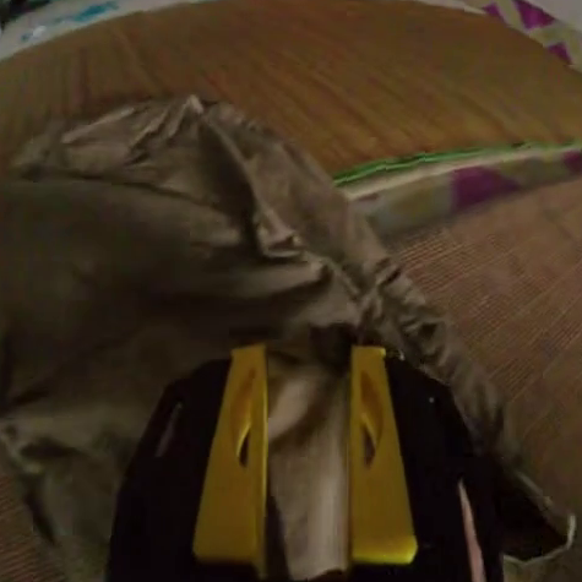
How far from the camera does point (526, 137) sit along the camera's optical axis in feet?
2.105

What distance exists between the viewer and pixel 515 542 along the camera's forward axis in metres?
0.231

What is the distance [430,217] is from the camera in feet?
1.483

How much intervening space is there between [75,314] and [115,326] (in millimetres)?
46

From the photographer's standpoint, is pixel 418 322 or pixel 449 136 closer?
pixel 418 322

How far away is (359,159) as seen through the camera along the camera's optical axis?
1.638 ft

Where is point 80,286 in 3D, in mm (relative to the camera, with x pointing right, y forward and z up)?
(-211, 315, 11)

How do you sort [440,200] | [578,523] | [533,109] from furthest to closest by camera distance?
1. [533,109]
2. [440,200]
3. [578,523]

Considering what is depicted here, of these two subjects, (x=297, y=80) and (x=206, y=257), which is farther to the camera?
(x=297, y=80)

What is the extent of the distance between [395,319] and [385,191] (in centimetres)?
20.9

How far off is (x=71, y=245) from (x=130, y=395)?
18.3 centimetres

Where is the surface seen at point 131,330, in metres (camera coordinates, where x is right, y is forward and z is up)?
(-0.148, 0.303, -0.032)

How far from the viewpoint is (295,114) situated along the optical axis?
21.82 inches

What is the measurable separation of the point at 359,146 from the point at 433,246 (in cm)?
20.6

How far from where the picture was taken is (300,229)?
376mm

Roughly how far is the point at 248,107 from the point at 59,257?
15.59 inches

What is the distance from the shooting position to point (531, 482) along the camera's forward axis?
26.0 centimetres

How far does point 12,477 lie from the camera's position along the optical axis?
23.4 cm

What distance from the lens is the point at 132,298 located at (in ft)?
1.045

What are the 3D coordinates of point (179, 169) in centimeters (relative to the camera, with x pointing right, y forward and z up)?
(-12.8, 38.7, 14.4)

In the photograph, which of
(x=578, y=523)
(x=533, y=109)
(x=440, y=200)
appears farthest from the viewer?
(x=533, y=109)

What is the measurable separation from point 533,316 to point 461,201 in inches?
7.82
